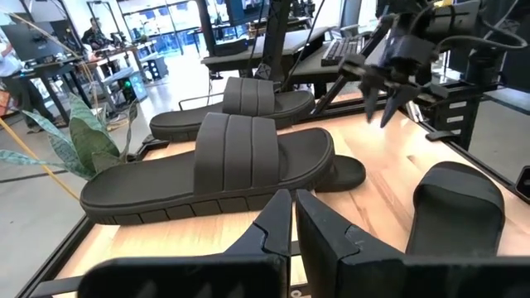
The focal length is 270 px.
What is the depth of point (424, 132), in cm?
61.6
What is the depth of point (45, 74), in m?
3.484
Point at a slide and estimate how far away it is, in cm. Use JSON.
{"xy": [251, 99], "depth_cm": 39.0}
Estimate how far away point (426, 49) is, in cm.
39.5
